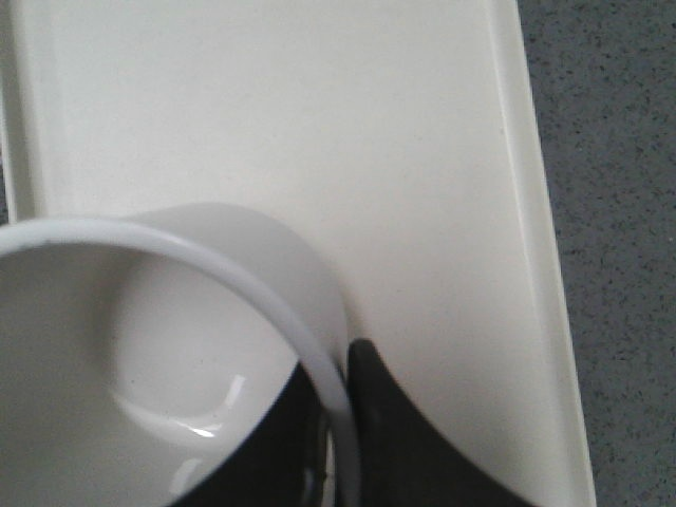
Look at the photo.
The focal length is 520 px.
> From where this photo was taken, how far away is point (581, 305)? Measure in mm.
The depth is 245 mm.
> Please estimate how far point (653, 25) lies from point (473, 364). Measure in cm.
Looks like 19.1 cm.
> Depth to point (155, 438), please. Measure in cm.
16.7 cm or so.
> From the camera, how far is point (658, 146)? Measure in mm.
It's roughly 257 mm from the lens.
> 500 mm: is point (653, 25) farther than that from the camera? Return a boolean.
false
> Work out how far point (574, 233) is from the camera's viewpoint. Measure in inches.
About 9.7 in.
